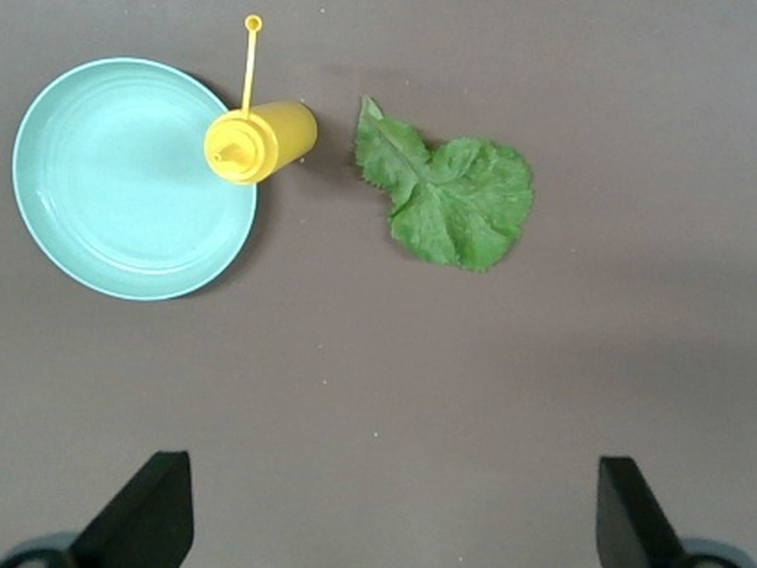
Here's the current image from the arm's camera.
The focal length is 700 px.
[request] How much should the hand move in the plane at right angles to the fingers to point right at the green lettuce leaf at x=464, y=194 in meters?
[reply] 0.030 m right, 0.033 m up
[request] Looking down the gripper's axis, how far ahead of the tips is the green lettuce leaf at x=464, y=194 in meters?
[reply] 0.419 m
